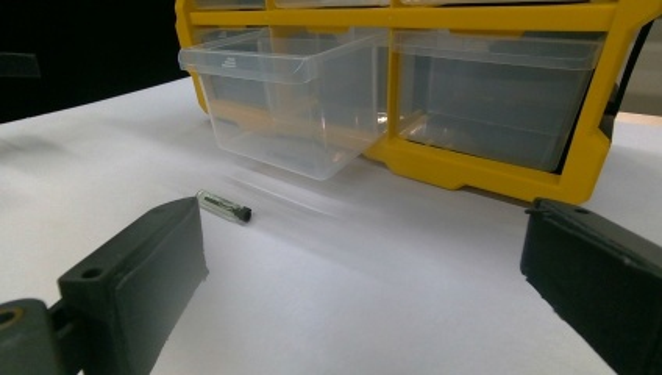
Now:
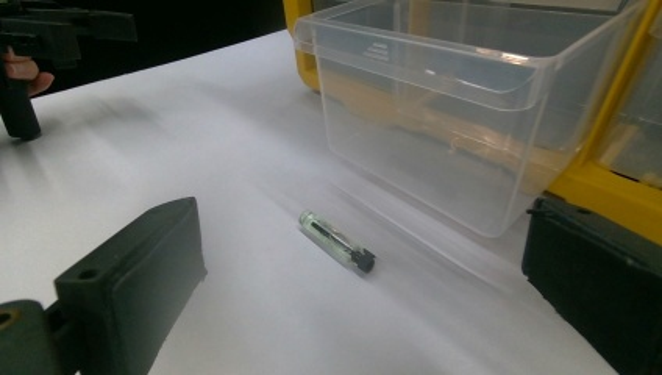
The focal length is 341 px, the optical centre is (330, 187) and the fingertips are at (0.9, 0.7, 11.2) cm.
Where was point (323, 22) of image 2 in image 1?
[197, 50]
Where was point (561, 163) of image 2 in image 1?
[371, 137]
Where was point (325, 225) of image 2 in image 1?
[215, 196]
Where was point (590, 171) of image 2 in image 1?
[396, 142]
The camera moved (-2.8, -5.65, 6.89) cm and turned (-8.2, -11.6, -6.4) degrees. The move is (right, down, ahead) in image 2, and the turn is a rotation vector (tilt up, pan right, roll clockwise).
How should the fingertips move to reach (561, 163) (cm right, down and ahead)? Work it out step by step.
Same point in image 1: (371, 137)
Lens distortion: small
Corrected for the turn = (371, 137) rotated by (8.2, 11.6, 6.4) degrees = (455, 91)
Shift in x = 455 - 561 = -106 px
Pixels from centre = 455 - 330 = 125 px
Depth = (focal length * move right - pixels from centre * move ahead) / shift = (341 * (-2.8) - 125 * 6.89) / (-106) = (-954.8 - 861.25) / (-106) = -1816.05 / (-106) = 17.1 cm
Right of the camera = (x - centre x) * depth / focal length = (561 - 330) * 17.1 / 341 = 11.6 cm
Down from the camera = (y - centre y) * depth / focal length = (163 - 187) * 17.1 / 341 = -1.2 cm
From the fingertips = (right, down, depth) - fingertips = (11.6, -1.2, 17.1) - (0.9, 0.7, 11.2) = (10.7, -1.9, 5.9) cm
Would the fingertips close on that exact spot? no
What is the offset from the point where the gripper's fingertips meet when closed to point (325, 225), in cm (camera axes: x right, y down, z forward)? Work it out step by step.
Same point in image 1: (215, 196)
Lens distortion: small
Corrected for the turn = (215, 196) rotated by (8.2, 11.6, 6.4) degrees = (290, 139)
Shift in y = 139 - 225 = -86 px
Pixels from centre = 139 - 187 = -48 px
Depth = (focal length * move down - pixels from centre * move ahead) / shift = (341 * (-5.65) - (-48) * 6.89) / (-86) = (-1926.65 - (-330.72)) / (-86) = -1595.93 / (-86) = 18.6 cm
Right of the camera = (x - centre x) * depth / focal length = (325 - 330) * 18.6 / 341 = -0.3 cm
Down from the camera = (y - centre y) * depth / focal length = (225 - 187) * 18.6 / 341 = 2.1 cm
From the fingertips = (right, down, depth) - fingertips = (-0.3, 2.1, 18.6) - (0.9, 0.7, 11.2) = (-1.2, 1.4, 7.4) cm
Would the fingertips close on that exact spot? no
